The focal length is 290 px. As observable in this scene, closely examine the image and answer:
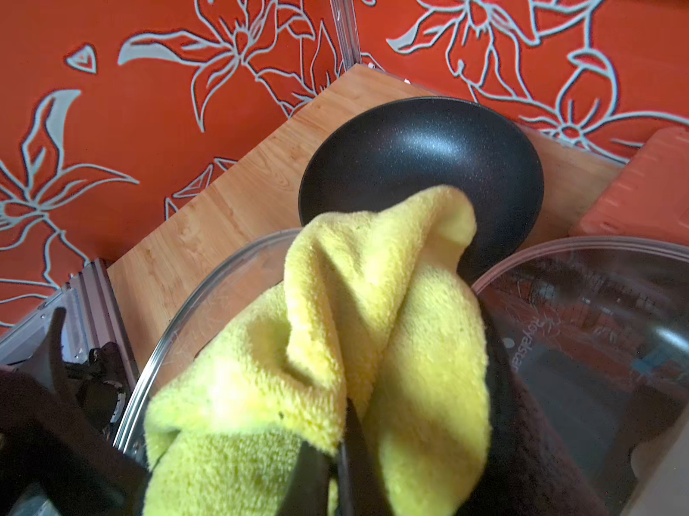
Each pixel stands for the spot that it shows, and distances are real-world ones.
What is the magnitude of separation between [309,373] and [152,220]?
2.290ft

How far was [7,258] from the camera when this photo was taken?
0.496 meters

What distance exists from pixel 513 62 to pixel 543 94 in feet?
0.220

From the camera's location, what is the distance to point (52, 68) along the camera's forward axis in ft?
1.347

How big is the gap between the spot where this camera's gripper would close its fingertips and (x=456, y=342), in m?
0.046

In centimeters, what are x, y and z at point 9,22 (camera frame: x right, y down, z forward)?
(-45.1, -29.5, 36.2)

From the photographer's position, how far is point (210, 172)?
2.156 feet

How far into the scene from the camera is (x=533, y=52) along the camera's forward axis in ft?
1.428

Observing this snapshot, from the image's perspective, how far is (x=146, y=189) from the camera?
0.587 meters

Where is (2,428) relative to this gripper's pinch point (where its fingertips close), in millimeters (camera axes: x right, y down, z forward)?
(-125, 11, 8)

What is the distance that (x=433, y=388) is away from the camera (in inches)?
3.65

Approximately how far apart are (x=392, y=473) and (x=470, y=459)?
0.023 meters

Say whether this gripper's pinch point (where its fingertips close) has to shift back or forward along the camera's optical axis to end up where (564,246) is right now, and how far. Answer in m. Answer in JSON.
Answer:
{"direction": "forward", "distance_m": 0.203}

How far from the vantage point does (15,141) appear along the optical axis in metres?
0.425

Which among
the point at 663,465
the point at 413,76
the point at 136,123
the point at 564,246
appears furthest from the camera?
the point at 413,76

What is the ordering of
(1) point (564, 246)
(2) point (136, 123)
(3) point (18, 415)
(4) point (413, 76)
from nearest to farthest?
(3) point (18, 415) → (1) point (564, 246) → (2) point (136, 123) → (4) point (413, 76)

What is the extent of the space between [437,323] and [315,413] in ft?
0.163

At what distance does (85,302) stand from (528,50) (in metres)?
0.866

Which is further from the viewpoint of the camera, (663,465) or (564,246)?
(564,246)

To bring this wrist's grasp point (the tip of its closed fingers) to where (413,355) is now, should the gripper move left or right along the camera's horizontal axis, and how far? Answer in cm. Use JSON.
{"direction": "right", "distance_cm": 2.6}

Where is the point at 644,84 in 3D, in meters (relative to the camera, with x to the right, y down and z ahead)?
(0.374, -0.203, 0.371)

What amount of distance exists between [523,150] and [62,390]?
0.472m

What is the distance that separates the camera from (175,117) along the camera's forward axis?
0.553m

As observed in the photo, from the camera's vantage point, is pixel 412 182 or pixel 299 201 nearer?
pixel 299 201

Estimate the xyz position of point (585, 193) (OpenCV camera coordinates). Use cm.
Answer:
(33.9, -8.5, 41.8)

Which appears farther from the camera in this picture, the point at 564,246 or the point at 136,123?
the point at 136,123

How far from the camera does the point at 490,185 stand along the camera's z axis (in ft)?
1.391
